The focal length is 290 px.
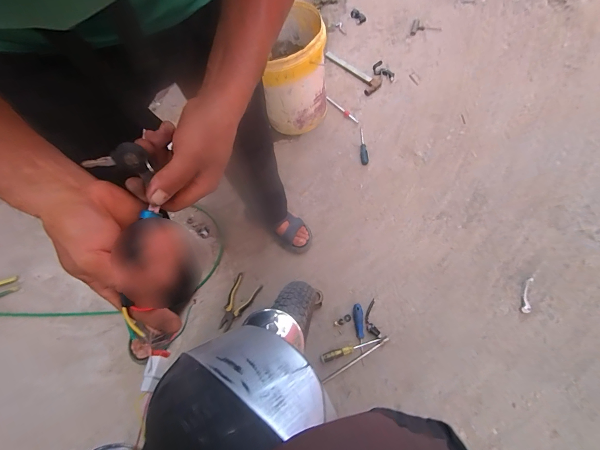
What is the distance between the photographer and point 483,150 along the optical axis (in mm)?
1146

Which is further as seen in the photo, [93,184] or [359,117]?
[359,117]

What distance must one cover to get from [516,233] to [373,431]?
1.082 meters

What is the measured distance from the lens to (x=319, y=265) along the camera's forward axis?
1.053m

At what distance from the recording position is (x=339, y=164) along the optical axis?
1.220 meters

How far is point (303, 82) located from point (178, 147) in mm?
958

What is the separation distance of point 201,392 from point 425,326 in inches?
35.11

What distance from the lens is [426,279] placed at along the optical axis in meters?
0.978

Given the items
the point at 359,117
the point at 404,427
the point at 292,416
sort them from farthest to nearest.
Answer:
the point at 359,117 > the point at 404,427 > the point at 292,416

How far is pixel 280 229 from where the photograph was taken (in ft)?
3.499

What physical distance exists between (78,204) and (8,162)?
0.072 m

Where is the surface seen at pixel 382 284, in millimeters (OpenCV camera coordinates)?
(284, 204, 992)

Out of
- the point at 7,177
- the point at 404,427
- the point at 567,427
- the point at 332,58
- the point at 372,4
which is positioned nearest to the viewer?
the point at 404,427

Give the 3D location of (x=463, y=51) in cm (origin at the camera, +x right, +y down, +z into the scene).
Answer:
(77.8, -82.3, 137.8)

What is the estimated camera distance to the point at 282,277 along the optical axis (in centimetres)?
104.7

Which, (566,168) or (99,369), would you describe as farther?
(566,168)

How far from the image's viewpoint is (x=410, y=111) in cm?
126.9

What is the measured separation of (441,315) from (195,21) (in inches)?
38.98

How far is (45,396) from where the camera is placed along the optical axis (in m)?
0.852

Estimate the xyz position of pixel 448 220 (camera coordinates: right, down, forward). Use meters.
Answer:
(0.539, -0.018, 1.049)

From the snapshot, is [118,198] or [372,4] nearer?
[118,198]

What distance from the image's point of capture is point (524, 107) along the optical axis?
3.954 feet

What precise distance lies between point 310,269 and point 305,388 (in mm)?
857
